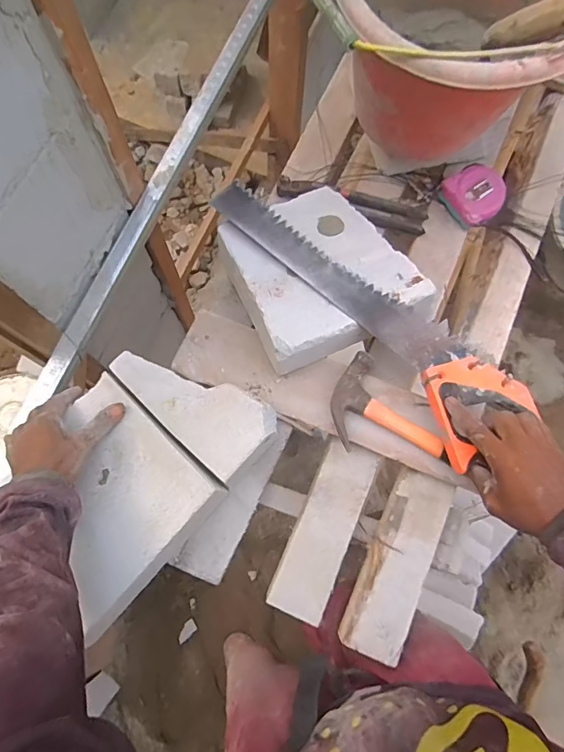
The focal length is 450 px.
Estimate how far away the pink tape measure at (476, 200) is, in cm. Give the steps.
Edges: (449, 213), (501, 176)
Real span ≈ 9.1 cm
Span in pixels = √((501 - 449)² + (213 - 176)²) = 64 px
Distance from the camera = focal length × real span / span in pixels = 450 × 9.1 / 64 = 64.0 cm
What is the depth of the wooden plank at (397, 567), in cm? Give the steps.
Edges: (427, 476), (365, 656)
Real span ≈ 22.9 cm
Span in pixels = √((427 - 365)² + (656 - 476)²) = 190 px
Distance from the camera = focal length × real span / span in pixels = 450 × 22.9 / 190 = 54.2 cm
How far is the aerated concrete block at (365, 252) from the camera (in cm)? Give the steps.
Edges: (262, 344), (430, 280)
Real span ≈ 23.2 cm
Span in pixels = √((430 - 262)² + (344 - 280)²) = 180 px
Distance from the camera = focal length × real span / span in pixels = 450 × 23.2 / 180 = 58.0 cm
